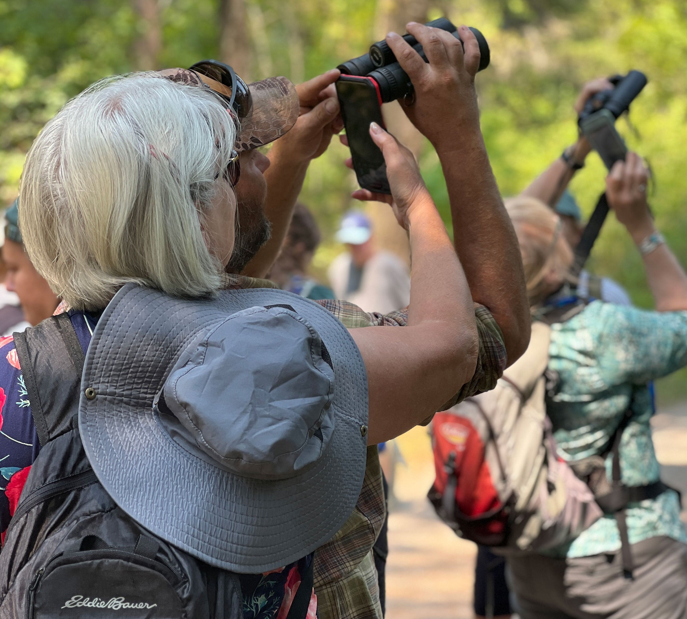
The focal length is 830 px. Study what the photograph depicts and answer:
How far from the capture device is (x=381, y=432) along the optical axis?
55.8 inches

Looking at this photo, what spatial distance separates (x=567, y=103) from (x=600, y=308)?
2127 cm

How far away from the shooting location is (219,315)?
128 centimetres

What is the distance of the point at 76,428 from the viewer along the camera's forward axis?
1.23m

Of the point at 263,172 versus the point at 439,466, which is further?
the point at 439,466

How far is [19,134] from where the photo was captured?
437 inches

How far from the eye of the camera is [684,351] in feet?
9.16

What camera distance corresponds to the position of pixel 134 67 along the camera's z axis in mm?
13790

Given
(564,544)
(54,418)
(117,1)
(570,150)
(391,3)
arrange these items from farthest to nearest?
(117,1)
(391,3)
(570,150)
(564,544)
(54,418)

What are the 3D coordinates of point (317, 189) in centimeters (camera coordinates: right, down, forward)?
(-61, -282, 1945)

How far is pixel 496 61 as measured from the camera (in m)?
21.5

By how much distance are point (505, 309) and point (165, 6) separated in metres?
18.2

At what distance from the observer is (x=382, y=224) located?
9602mm

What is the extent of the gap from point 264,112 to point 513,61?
22.3m

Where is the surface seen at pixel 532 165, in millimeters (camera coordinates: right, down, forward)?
(4055, -3091, 17753)

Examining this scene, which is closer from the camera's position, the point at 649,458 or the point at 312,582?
the point at 312,582

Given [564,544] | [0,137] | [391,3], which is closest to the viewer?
[564,544]

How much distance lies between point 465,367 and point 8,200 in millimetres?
10268

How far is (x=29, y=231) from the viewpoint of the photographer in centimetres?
136

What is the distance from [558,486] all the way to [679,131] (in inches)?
554

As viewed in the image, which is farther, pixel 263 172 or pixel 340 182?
pixel 340 182

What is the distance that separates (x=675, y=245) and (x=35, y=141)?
44.0ft

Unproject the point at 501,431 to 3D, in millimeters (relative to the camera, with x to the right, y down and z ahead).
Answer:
(533, 410, 2793)
